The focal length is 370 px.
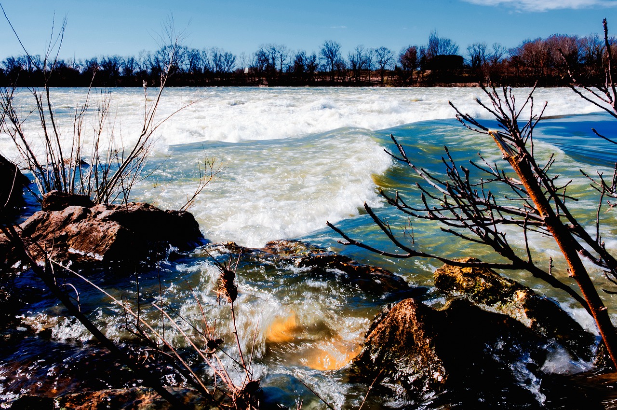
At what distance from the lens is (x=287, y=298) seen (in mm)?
3553

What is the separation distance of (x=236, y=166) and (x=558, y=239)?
8.99 metres

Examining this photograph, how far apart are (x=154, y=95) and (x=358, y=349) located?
31.1 meters

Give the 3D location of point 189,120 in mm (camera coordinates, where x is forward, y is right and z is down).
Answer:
(15203, -4893, -3440)

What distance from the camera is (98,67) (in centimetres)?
429

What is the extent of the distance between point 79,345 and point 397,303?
2.20 meters

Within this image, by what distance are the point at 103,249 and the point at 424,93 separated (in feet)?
107

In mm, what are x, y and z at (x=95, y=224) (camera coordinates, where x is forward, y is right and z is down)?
(4023, -2315, 215)

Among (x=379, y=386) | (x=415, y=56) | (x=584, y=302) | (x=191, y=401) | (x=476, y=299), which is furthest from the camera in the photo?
(x=415, y=56)

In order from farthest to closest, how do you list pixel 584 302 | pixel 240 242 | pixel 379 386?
pixel 240 242 → pixel 379 386 → pixel 584 302

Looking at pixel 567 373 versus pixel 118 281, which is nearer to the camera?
pixel 567 373

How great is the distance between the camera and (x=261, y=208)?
6.66 metres

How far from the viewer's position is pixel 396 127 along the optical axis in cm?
1658

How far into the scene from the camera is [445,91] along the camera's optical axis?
3444 centimetres

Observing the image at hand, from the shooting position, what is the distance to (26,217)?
5.51 m

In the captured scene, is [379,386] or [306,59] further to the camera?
[306,59]

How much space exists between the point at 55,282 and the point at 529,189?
1.32 metres

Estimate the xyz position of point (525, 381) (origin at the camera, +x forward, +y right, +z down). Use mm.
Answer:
(2326, 1360, 1104)

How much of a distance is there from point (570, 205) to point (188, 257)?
6689 mm

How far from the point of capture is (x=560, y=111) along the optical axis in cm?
2031

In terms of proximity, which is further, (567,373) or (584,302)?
(567,373)

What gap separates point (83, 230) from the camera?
402 cm

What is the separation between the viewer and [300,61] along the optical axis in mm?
61719
